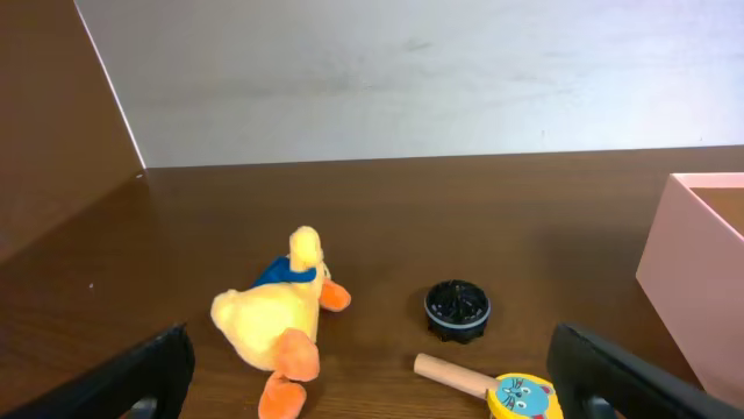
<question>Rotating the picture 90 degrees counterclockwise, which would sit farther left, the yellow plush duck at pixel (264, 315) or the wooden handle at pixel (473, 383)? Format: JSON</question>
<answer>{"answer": "the yellow plush duck"}</answer>
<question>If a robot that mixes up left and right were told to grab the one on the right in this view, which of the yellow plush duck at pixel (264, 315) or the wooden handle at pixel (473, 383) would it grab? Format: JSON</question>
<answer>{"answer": "the yellow plush duck"}</answer>
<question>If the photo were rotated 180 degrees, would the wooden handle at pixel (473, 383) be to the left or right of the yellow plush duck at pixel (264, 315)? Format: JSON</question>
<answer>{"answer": "left"}</answer>
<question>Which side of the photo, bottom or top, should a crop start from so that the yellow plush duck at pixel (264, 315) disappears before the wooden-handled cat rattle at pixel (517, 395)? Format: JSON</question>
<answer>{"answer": "top"}</answer>
